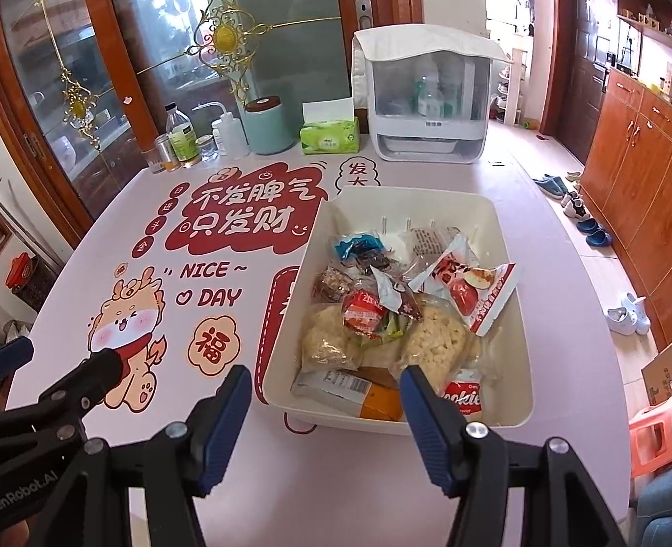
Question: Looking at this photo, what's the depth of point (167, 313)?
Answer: 16.3 in.

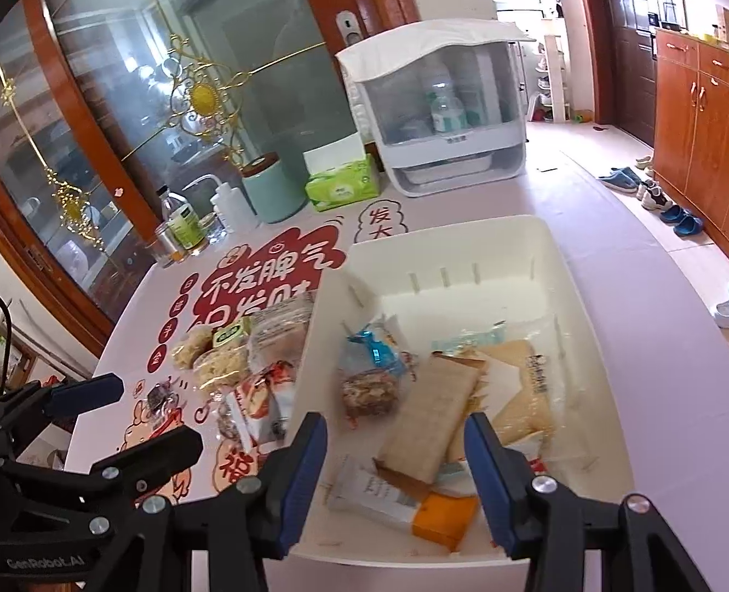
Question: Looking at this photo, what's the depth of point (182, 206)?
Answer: 28.0 in.

